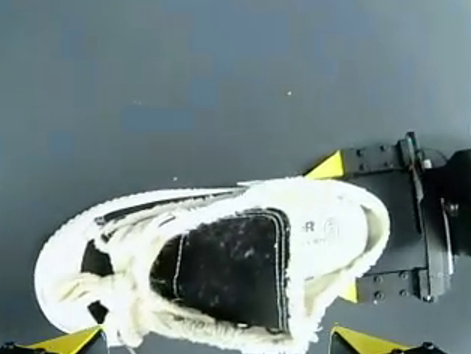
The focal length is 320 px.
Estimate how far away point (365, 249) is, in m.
0.226
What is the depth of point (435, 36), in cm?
29.1
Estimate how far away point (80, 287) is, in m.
0.176
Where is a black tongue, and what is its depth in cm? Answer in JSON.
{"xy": [225, 266], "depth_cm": 15.2}
